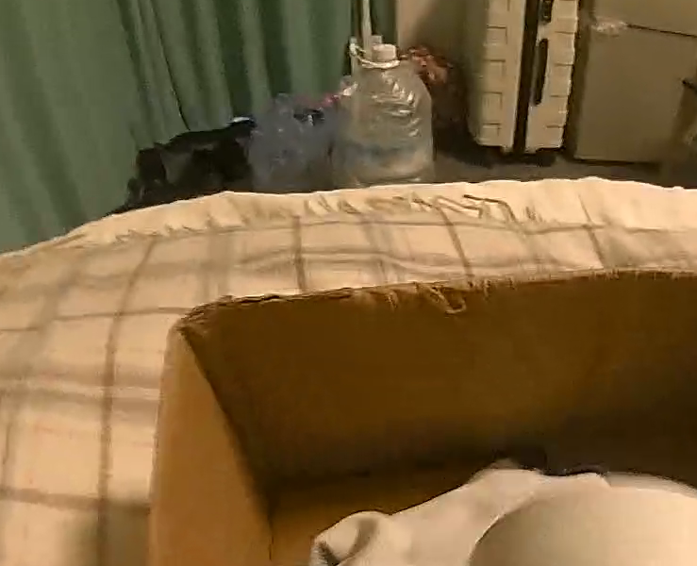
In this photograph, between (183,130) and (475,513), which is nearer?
(475,513)

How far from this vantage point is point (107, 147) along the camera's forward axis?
5.504ft

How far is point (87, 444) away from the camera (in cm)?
20.6

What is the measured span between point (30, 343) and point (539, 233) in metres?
0.291

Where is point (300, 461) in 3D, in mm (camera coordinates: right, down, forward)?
(-18, 63, 200)

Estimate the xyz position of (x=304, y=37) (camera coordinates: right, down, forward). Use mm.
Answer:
(-175, -886, 1943)

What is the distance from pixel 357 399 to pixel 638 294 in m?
0.091

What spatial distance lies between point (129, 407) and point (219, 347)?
0.096 m

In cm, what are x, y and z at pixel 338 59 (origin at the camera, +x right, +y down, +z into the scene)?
(-5.6, -81.4, 199.7)

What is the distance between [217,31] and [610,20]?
1268 millimetres

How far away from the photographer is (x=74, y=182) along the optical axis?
4.779 feet

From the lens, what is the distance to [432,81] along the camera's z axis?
1.714 m

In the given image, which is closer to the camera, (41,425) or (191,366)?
(191,366)

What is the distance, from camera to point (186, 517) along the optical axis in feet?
0.397

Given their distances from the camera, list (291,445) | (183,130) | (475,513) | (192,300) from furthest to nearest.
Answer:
(183,130) > (192,300) > (291,445) > (475,513)

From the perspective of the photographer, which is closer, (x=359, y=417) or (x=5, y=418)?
(x=359, y=417)

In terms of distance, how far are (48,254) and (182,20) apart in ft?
5.854

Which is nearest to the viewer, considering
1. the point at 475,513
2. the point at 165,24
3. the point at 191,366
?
the point at 191,366

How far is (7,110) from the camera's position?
1110 millimetres

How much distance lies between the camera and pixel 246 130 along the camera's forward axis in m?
1.989

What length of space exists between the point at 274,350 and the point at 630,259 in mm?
248

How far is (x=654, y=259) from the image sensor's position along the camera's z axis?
0.311 metres

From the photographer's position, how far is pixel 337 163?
5.238 feet
